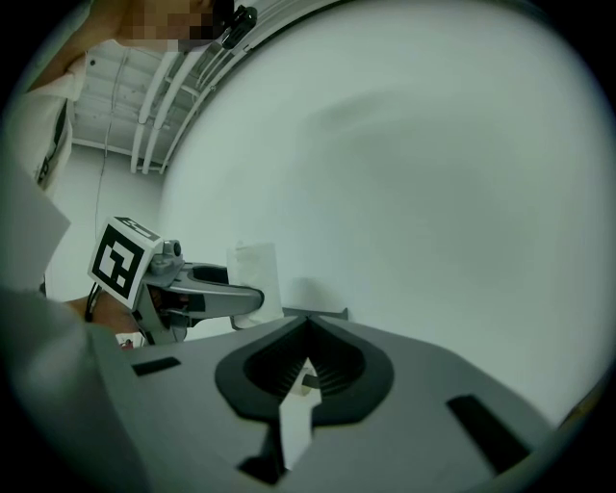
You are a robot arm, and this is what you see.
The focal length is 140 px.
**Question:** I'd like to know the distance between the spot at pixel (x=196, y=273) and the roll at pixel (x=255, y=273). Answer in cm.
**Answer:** I'd say 10.0 cm.

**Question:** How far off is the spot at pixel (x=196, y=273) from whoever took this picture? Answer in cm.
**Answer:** That's 17.3 cm.

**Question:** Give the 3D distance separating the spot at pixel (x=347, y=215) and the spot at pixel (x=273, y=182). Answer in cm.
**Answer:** Roughly 17.4 cm.

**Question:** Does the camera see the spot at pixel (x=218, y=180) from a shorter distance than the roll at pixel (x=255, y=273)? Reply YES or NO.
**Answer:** NO

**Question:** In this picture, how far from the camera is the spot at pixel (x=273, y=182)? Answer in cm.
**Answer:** It's 28.4 cm away.

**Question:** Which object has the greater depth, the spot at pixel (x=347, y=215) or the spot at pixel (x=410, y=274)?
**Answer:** The spot at pixel (x=347, y=215).

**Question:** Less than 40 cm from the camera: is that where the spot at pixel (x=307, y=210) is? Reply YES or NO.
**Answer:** YES

